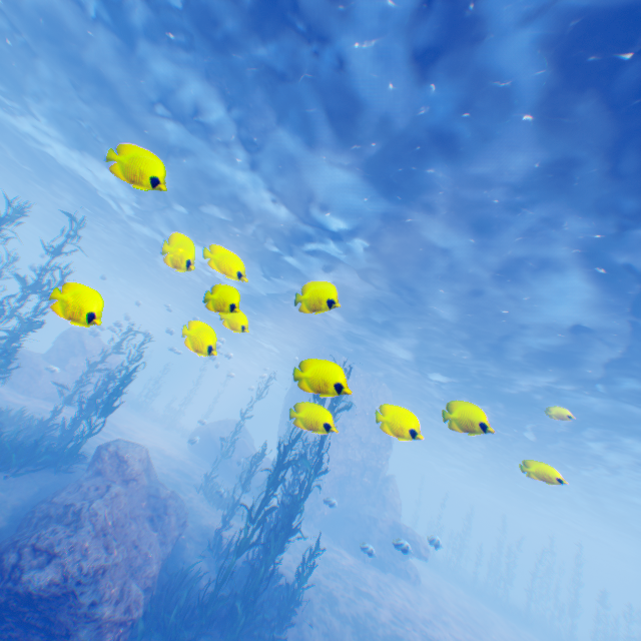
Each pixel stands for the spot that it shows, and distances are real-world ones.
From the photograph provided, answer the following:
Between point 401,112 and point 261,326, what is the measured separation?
2585 centimetres

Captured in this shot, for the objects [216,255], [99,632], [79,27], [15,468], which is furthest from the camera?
[79,27]

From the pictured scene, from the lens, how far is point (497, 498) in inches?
2373

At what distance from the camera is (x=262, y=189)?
1373 centimetres

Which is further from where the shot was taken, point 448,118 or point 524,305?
point 524,305

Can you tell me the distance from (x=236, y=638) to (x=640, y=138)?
51.6 ft

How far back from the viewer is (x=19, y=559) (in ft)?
21.3

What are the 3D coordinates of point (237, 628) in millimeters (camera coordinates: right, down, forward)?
(-2346, 8746, 9102)

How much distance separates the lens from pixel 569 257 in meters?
9.82

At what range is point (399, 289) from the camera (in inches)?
612

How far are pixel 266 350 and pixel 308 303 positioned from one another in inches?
1482

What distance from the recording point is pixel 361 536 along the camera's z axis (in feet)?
72.9

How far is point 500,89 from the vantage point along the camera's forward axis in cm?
704

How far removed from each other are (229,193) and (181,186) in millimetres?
3335

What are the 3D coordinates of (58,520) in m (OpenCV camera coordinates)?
(-6.20, 4.73, 7.59)

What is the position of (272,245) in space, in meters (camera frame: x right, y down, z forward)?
(-2.59, -4.06, 17.45)

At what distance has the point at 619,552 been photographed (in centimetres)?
5025

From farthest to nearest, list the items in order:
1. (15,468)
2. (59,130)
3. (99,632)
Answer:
(59,130), (15,468), (99,632)

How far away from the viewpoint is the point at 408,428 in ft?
15.0

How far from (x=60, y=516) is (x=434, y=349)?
1770 cm

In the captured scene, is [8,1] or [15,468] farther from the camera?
[8,1]

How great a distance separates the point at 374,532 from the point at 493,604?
66.1 feet

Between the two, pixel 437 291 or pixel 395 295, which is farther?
pixel 395 295
